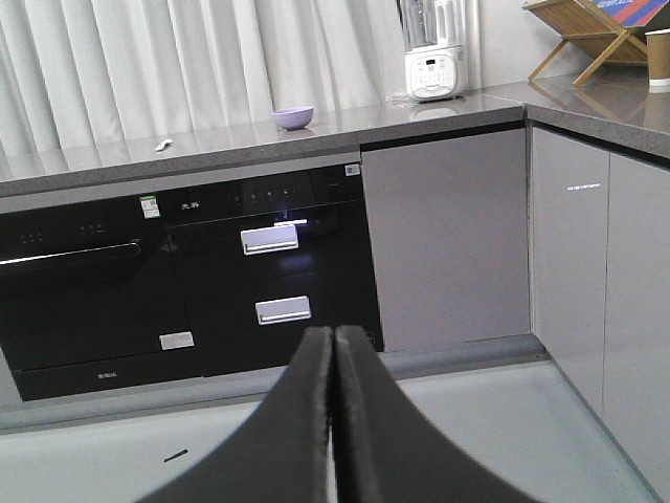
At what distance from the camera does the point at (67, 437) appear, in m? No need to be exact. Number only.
1.7
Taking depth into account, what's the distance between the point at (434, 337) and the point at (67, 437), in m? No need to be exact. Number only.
1.2
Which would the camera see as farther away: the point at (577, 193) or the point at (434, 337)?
point at (434, 337)
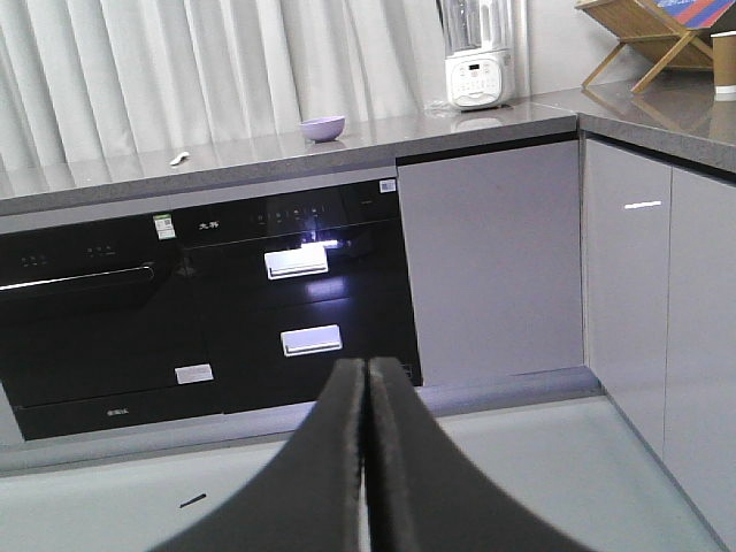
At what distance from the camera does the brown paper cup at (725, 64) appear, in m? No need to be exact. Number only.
1.2
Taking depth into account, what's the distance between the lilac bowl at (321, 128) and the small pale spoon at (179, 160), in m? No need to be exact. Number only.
0.4
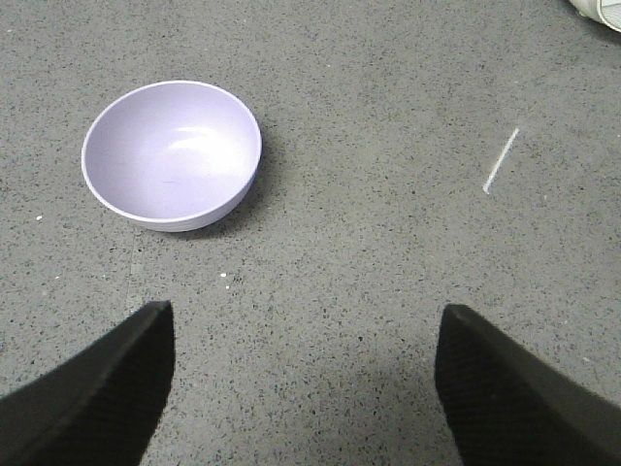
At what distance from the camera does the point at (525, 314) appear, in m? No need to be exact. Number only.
0.4
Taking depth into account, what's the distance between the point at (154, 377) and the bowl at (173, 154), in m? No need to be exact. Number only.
0.3
